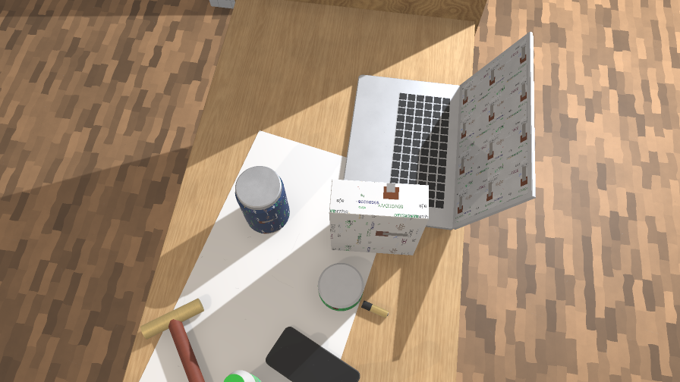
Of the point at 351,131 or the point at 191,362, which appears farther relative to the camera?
the point at 351,131

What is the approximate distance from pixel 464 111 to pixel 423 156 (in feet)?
0.449

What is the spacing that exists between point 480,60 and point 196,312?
4.968 ft

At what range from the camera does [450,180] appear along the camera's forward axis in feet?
3.485

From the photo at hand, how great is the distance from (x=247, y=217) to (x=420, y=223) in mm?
323

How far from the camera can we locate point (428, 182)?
3.477 ft

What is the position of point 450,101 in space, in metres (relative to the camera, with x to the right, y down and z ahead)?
(0.242, -0.196, 1.139)

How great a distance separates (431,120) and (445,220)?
23.1cm

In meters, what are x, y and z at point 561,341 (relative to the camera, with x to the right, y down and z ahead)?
(0.675, 0.458, 1.578)

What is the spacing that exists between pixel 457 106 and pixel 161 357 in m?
0.780

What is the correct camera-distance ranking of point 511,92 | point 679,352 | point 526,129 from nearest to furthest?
point 526,129, point 511,92, point 679,352

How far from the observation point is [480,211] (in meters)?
0.953

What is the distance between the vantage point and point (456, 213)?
3.354 feet

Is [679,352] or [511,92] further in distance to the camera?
[679,352]

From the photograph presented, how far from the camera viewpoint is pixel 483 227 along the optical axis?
1.728 meters

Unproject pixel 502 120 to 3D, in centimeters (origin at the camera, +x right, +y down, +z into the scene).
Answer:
(30.5, -13.2, 97.6)

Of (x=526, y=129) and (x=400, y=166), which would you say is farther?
(x=400, y=166)

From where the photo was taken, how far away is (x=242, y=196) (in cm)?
91.4

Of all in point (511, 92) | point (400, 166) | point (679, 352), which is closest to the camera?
point (511, 92)

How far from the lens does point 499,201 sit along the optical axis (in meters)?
0.912

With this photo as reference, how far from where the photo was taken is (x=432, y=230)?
1.033 metres

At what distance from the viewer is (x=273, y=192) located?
0.917 metres

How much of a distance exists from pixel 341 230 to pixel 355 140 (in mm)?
265
